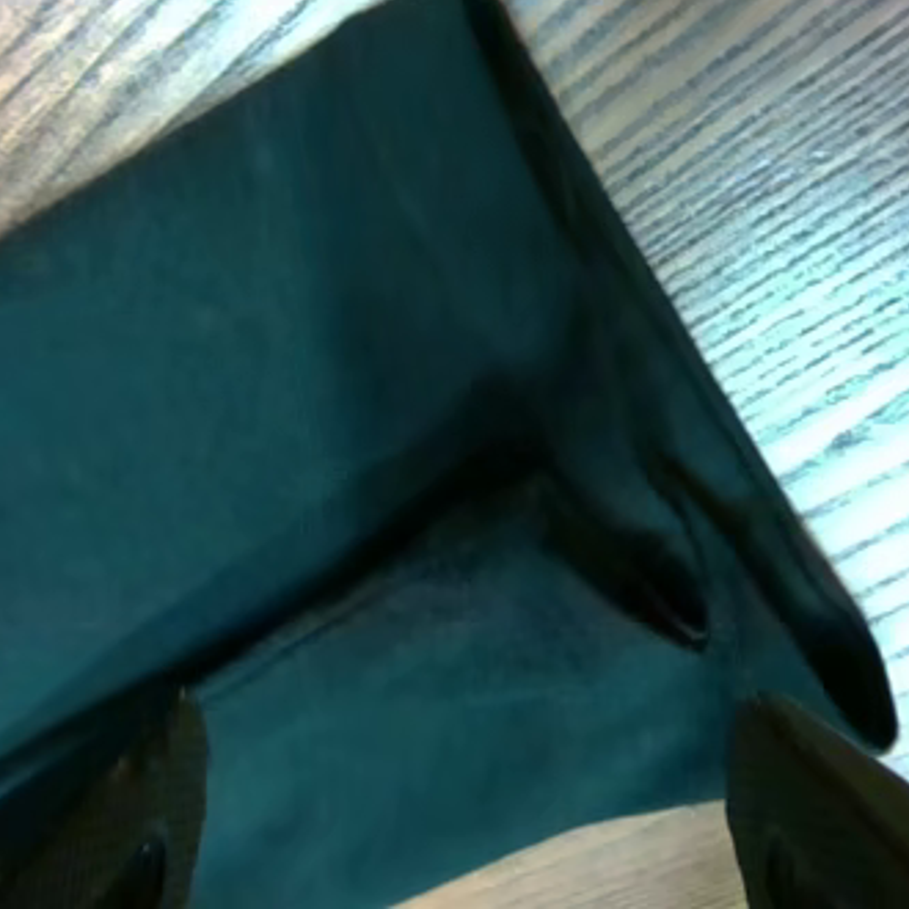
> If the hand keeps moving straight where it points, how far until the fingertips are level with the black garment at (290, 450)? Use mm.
74 millimeters
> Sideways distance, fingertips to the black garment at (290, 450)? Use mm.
left by 32 millimeters
